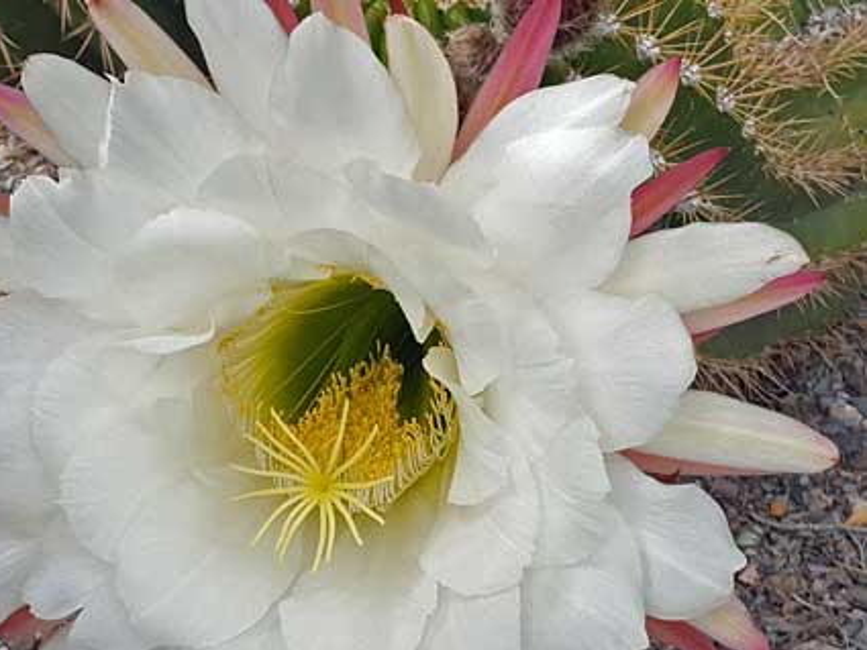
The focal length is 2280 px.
distance from camera to the yellow stamen cluster at 347,455, in cm? Roughly is fine. Leave out the unit.
=> 55
distance from camera to the white petal at 741,437, in cm? Roughly is fine. Leave out the unit.
=> 49
distance from camera to the flower center at 335,408, in cm? Roughly is fine. Leave out the unit.
=> 56
distance from camera to pixel 851,634, in cm? Roughly is fine. Leave out the unit.
=> 78
distance from camera to pixel 88,412, in cm? Roughly is fine. Leave out the unit.
=> 51
distance from camera to pixel 29,392, in cm? Roughly is fine. Leave out the unit.
=> 52
